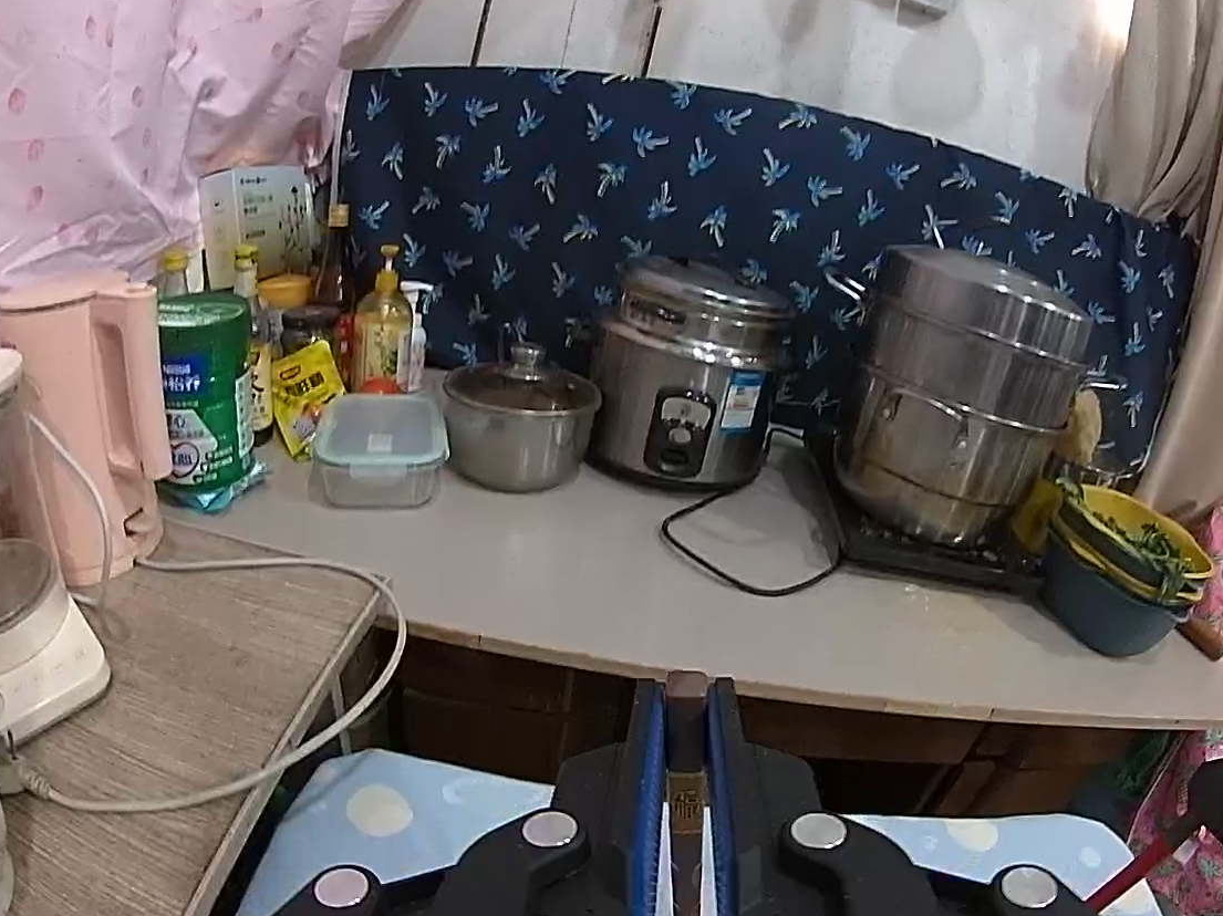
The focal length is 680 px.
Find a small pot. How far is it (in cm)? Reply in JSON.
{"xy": [524, 420], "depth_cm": 72.4}
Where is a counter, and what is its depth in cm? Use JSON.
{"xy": [550, 564], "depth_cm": 65.6}
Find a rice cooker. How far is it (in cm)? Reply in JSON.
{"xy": [688, 387], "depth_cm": 76.5}
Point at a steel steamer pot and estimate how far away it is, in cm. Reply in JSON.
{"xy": [961, 420], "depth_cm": 67.6}
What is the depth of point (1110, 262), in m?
0.91
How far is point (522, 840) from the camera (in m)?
0.08
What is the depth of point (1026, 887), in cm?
6.4
